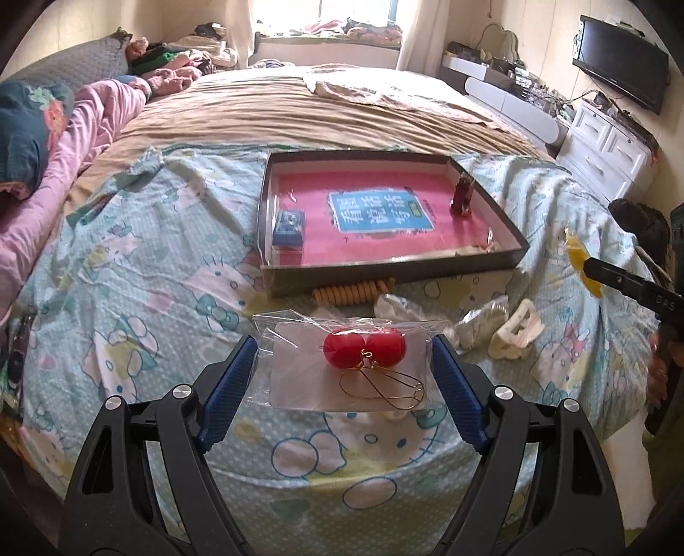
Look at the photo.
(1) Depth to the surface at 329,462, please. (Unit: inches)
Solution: Around 5.7in
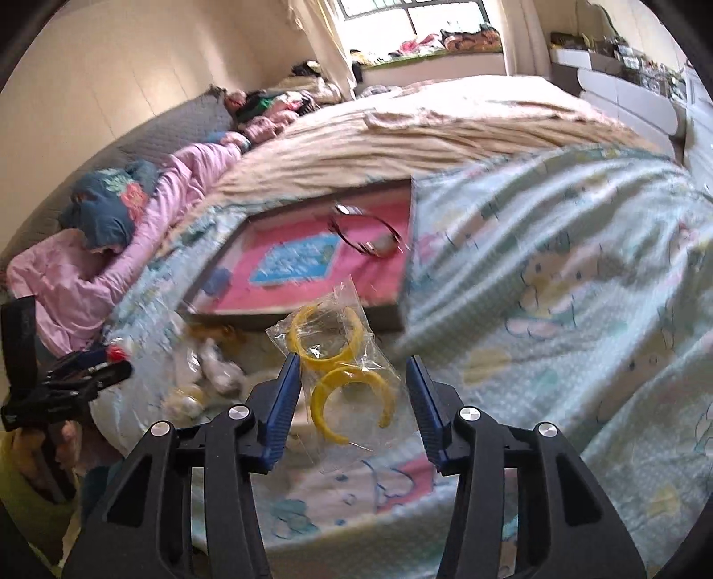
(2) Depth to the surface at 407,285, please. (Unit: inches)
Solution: Around 9.1in
